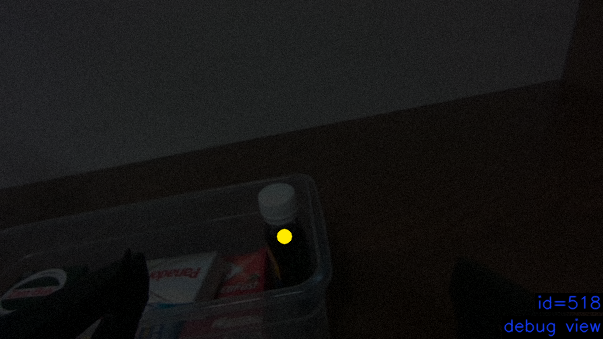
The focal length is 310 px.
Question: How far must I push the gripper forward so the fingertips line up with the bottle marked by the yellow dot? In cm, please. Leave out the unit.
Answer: 11.3

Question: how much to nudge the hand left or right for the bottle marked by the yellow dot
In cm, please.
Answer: left 1.1

